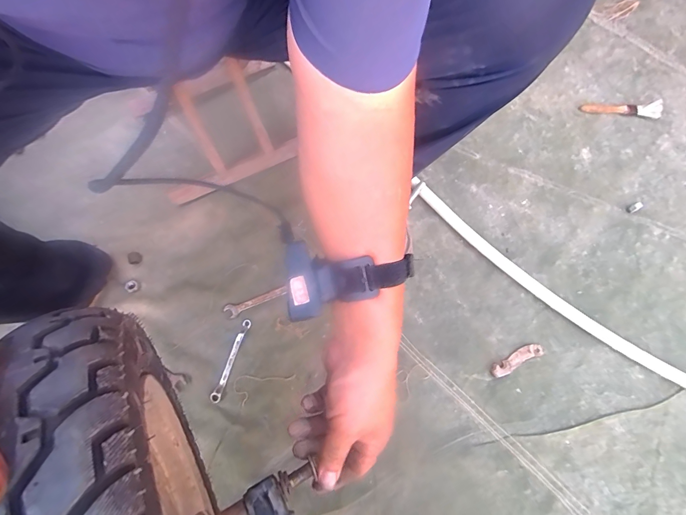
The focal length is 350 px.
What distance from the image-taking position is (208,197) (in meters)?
0.674

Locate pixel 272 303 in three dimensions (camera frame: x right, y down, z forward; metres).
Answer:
(-0.128, 0.083, 0.630)

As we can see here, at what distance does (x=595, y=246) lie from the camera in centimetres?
65.0

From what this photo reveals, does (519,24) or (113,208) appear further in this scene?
(113,208)

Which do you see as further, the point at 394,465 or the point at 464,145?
the point at 464,145

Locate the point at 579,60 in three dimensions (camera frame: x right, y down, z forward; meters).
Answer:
(0.517, -0.430, 0.763)

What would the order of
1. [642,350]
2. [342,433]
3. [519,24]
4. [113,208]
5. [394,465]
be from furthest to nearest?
1. [113,208]
2. [642,350]
3. [394,465]
4. [342,433]
5. [519,24]

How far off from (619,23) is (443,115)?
81.2cm

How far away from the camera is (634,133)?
72.1 centimetres

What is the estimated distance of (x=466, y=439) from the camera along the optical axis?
55.4 centimetres

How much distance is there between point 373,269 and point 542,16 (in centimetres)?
21.7

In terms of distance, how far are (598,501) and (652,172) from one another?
1.970ft

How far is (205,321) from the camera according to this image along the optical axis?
605mm

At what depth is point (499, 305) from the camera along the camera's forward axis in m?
0.614

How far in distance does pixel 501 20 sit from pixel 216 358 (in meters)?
0.578

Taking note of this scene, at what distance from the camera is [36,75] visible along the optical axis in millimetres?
282

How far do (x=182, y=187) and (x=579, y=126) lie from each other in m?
0.811

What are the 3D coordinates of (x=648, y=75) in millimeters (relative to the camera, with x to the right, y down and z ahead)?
(663, -394, 758)

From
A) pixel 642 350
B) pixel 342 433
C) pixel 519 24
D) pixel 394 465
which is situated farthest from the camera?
pixel 642 350

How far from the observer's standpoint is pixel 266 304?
0.629 meters

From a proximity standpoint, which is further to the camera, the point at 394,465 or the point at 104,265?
the point at 104,265

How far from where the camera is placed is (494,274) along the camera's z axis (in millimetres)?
640

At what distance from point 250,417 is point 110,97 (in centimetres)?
67.9
